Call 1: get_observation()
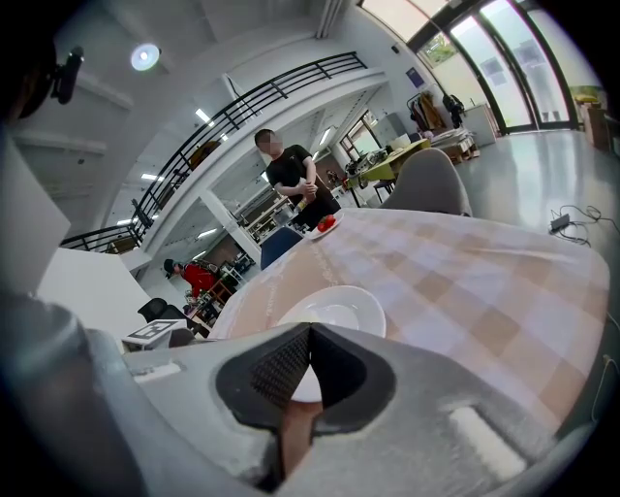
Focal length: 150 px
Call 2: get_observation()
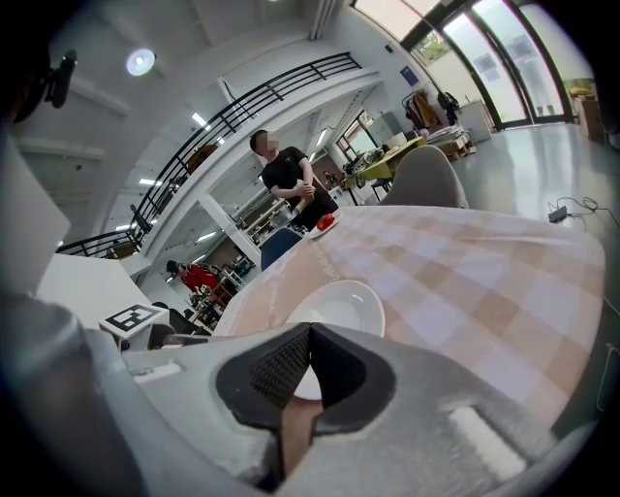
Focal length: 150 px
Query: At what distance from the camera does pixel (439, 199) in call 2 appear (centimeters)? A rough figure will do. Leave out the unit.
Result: 41
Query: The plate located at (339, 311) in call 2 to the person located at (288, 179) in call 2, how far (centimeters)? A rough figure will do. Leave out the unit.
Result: 128
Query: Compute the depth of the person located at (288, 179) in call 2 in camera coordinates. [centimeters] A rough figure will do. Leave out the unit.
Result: 123
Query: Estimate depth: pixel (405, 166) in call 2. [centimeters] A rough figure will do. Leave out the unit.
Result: 53
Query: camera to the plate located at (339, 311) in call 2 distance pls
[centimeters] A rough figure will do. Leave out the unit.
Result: 18
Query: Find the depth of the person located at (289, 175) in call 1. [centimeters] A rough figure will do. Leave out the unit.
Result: 122
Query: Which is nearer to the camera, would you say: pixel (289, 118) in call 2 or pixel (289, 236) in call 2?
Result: pixel (289, 236) in call 2
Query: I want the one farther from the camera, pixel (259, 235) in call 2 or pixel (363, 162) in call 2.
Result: pixel (259, 235) in call 2
